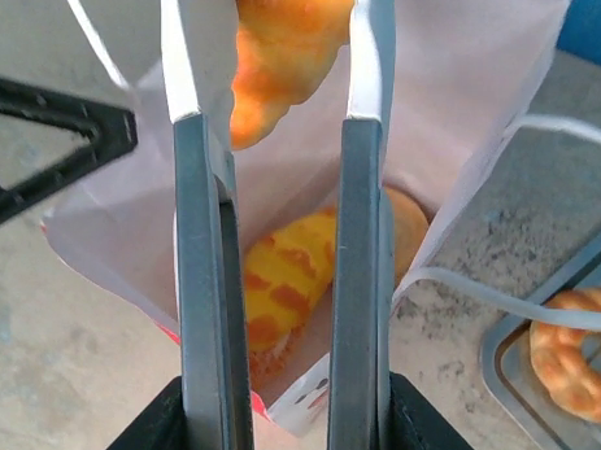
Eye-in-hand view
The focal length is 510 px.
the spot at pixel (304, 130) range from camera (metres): 0.36
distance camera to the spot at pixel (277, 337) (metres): 0.35
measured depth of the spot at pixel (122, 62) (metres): 0.54
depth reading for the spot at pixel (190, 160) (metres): 0.09
